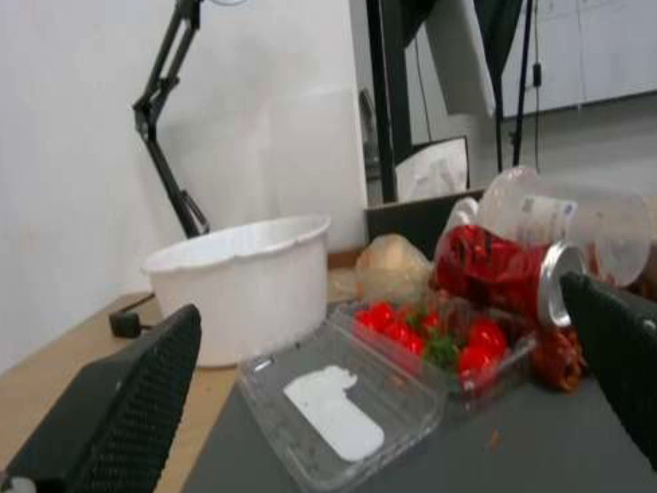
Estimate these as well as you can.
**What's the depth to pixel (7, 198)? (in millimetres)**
867 mm

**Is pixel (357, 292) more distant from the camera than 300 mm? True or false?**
true

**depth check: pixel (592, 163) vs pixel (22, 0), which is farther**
pixel (592, 163)

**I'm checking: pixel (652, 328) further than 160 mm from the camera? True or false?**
false

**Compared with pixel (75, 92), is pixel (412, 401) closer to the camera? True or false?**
true

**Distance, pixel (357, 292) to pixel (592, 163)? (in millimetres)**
2895 mm

